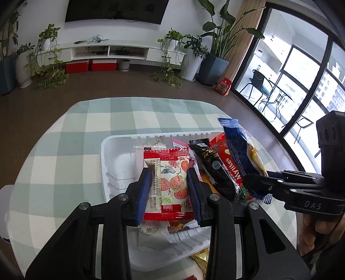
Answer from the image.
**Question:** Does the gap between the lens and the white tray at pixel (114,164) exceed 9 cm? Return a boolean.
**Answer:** True

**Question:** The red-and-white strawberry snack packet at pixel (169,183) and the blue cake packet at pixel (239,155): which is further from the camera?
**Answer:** The blue cake packet

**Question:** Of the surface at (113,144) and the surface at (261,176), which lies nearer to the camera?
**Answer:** The surface at (261,176)

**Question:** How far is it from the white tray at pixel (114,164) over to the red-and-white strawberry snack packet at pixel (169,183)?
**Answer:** 13.2 cm

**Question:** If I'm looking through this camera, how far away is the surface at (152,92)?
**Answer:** 141.4 cm

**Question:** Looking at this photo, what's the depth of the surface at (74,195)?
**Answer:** 14.9 cm

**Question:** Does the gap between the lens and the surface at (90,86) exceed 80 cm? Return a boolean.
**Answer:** True

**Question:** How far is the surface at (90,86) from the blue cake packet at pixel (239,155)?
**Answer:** 150.0 cm

